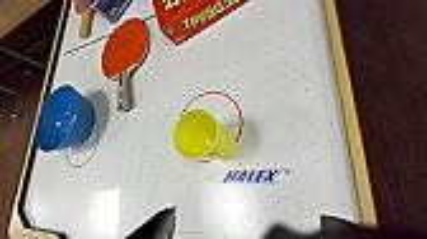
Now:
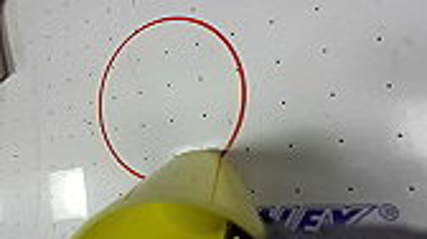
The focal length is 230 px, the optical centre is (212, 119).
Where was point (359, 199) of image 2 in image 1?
[278, 167]
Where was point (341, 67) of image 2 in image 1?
[276, 118]
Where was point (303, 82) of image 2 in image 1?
[263, 122]
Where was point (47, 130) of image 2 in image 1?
[150, 136]
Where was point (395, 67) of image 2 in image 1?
[293, 119]
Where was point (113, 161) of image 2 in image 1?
hidden
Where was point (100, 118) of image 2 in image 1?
hidden
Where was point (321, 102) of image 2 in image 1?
[268, 130]
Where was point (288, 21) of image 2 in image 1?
[260, 99]
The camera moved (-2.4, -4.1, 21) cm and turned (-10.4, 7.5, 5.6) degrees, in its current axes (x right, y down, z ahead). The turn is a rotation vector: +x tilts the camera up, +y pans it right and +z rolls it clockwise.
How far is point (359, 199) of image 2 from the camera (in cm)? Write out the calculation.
Same point in image 1: (278, 167)
Lens distortion: small
With the camera's turn undone = (278, 167) rotated by (10.4, -7.5, -5.6) degrees = (248, 119)
Parallax in x = 248 - 359 = -111 px
Pixels from centre = 248 - 212 = 36 px
Depth = (focal length * move right - pixels from centre * move ahead) / parallax = (230 * (-2.4) - 36 * 21) / (-111) = (-552 - 756) / (-111) = -1308 / (-111) = 11.8 cm
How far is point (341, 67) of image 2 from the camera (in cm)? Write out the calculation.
Same point in image 1: (276, 118)
Lens distortion: small
With the camera's turn undone = (276, 118) rotated by (10.4, -7.5, -5.6) degrees = (243, 72)
Parallax in x = 243 - 341 = -98 px
Pixels from centre = 243 - 212 = 31 px
Depth = (focal length * move right - pixels from centre * move ahead) / parallax = (230 * (-2.4) - 31 * 21) / (-98) = (-552 - 651) / (-98) = -1203 / (-98) = 12.3 cm
